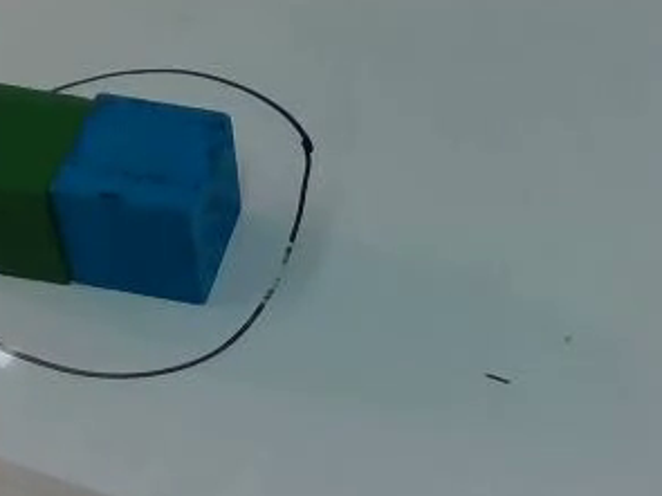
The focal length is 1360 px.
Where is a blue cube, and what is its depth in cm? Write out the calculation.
Position in the image: (144, 187)
Opposite edges: (130, 290), (161, 104)
Apparent size = sqrt((161 - 130)**2 + (290 - 104)**2) = 189 px
True size ~ 6.7 cm
Depth = focal length * true size / apparent size = 1360 * 6.7 / 189 = 48.2 cm
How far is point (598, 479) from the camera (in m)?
0.45
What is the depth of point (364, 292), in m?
0.50
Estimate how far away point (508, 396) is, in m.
0.47
